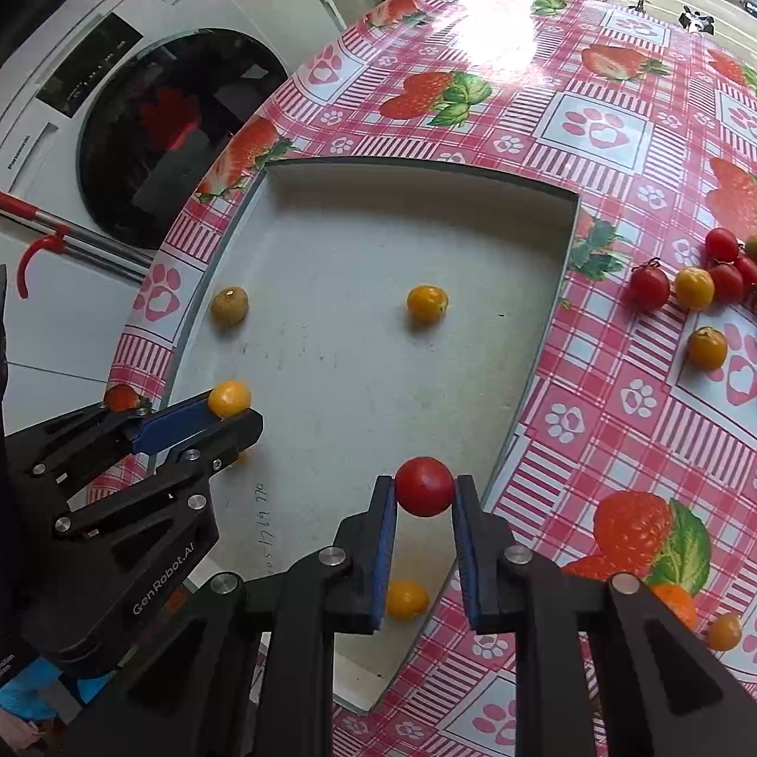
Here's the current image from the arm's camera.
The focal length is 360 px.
How wide is the red cherry tomato at column 423, row 479 where the fingers would close on it? Measure in millimetres. Answer: 19 millimeters, roughly.
how far away is the small brown fruit at column 232, row 303 from the camera in this shot
Measure in millimetres. Answer: Approximately 206 millimeters.
